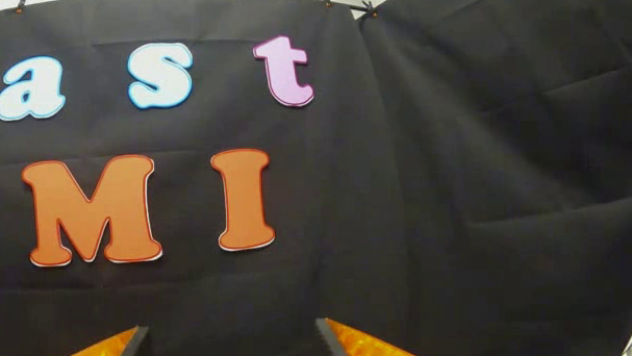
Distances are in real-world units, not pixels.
the spot at pixel column 489, row 309 to the spot at pixel column 382, row 62 dist: 1.066 meters.
the spot at pixel column 489, row 309 depth estimate: 0.858 meters.
the spot at pixel column 176, row 65 distance to camera: 0.929 meters.
depth separation the spot at pixel column 428, row 141 to the spot at pixel column 382, row 62: 0.176 meters.
more distant: the spot at pixel column 397, row 60 or the spot at pixel column 505, row 108: The spot at pixel column 397, row 60.
the spot at pixel column 381, row 136 depth: 1.180 meters.
Euclidean the spot at pixel column 505, row 108–the spot at pixel column 176, row 65: 1.015 meters.
